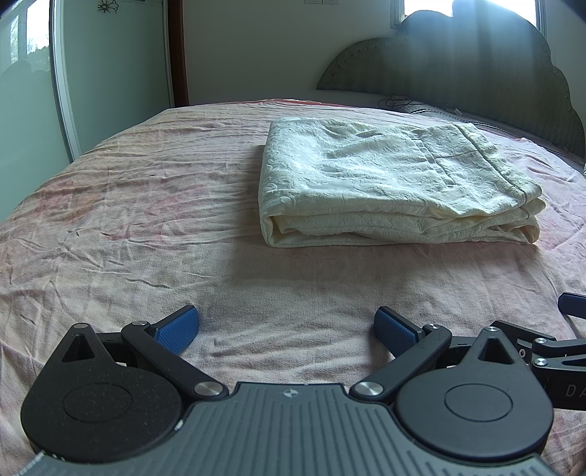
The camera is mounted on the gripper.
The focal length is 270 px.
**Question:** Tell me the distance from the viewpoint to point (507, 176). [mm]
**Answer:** 219 mm

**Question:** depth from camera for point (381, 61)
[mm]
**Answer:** 1071 mm

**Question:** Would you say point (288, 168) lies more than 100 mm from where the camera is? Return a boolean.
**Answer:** True

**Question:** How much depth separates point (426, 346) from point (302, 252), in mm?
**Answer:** 106 mm

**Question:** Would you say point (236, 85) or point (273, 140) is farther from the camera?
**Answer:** Point (236, 85)

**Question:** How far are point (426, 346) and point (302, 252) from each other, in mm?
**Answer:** 117 mm

